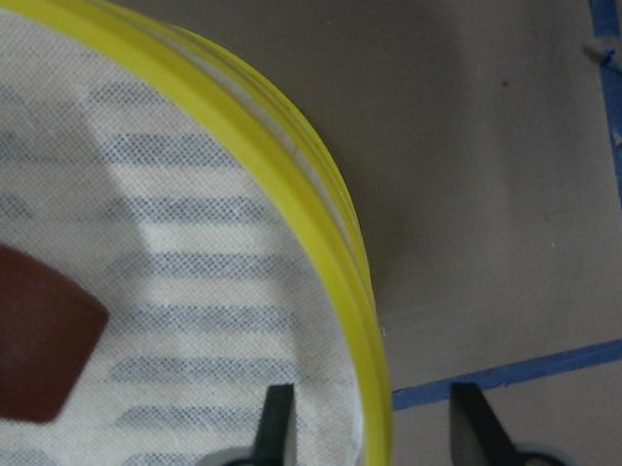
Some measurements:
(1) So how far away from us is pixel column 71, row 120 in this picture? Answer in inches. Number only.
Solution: 5.8
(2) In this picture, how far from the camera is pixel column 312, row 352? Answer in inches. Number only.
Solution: 6.7
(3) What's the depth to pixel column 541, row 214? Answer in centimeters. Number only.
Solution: 24.0
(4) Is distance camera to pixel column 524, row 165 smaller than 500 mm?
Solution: yes
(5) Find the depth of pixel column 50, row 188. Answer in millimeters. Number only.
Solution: 159
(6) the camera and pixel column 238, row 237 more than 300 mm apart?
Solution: no
